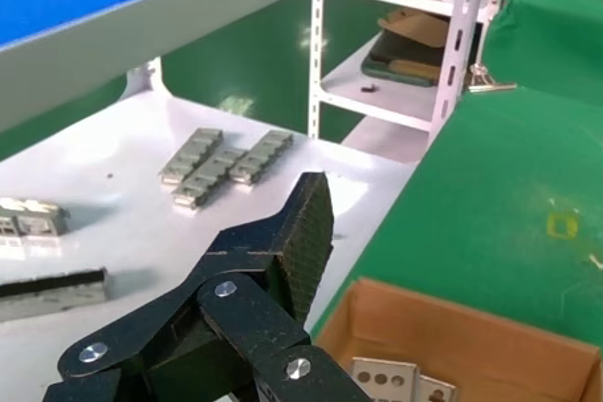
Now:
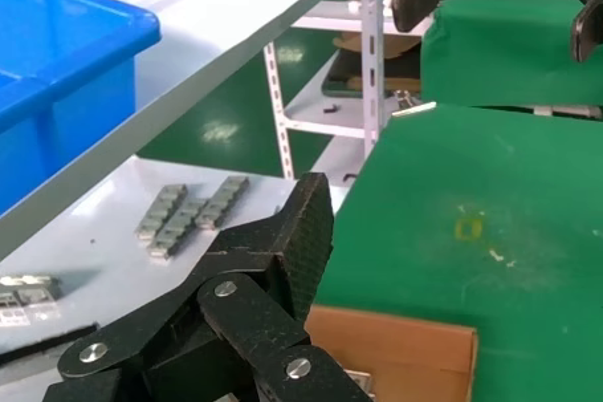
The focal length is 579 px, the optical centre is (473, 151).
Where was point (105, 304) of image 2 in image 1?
[116, 249]
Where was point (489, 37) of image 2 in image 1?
[559, 33]
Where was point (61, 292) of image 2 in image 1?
[67, 227]
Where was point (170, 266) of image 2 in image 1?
[195, 217]
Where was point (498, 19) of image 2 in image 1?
[573, 15]
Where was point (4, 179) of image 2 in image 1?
out of view
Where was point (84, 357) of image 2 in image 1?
on the gripper
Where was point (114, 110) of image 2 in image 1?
out of view
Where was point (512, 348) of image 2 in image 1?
out of view
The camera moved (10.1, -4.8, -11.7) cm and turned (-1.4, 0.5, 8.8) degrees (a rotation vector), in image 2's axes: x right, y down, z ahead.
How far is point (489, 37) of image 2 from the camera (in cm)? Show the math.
In image 1: (559, 33)
Lens distortion: small
With the camera's turn undone = (559, 33) rotated by (1.4, -0.5, -8.8) degrees = (534, 7)
Shift in x = 534 - 489 = 45 px
Pixels from centre = 534 - 473 = 61 px
Depth = (focal length × move right - pixels from centre × move ahead) / shift = (579 × 10.1 - 61 × (-11.7)) / 45 = (5847.9 - (-713.7)) / 45 = 6561.6 / 45 = 145.8 cm
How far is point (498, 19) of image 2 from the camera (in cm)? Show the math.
In image 1: (573, 15)
Lens distortion: small
With the camera's turn undone = (573, 15) rotated by (1.4, -0.5, -8.8) degrees = (545, -13)
Shift in x = 545 - 498 = 47 px
Pixels from centre = 545 - 473 = 72 px
Depth = (focal length × move right - pixels from centre × move ahead) / shift = (579 × 10.1 - 72 × (-11.7)) / 47 = (5847.9 - (-842.4)) / 47 = 6690.3 / 47 = 142.3 cm
